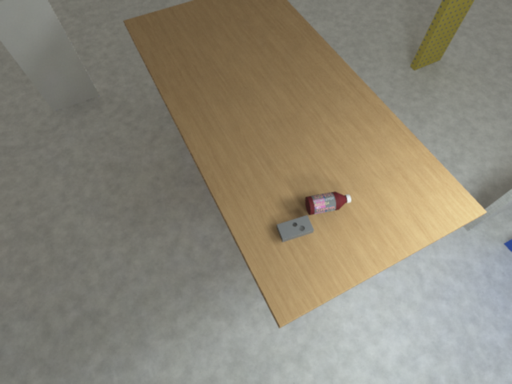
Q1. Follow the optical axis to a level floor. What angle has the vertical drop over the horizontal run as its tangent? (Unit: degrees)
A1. 61 deg.

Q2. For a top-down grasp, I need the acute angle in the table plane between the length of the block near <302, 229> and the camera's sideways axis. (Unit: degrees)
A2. 18 deg.

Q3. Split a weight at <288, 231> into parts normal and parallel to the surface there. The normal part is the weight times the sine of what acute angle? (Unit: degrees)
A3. 90 deg.

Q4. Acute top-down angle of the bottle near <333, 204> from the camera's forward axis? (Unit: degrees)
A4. 79 deg.

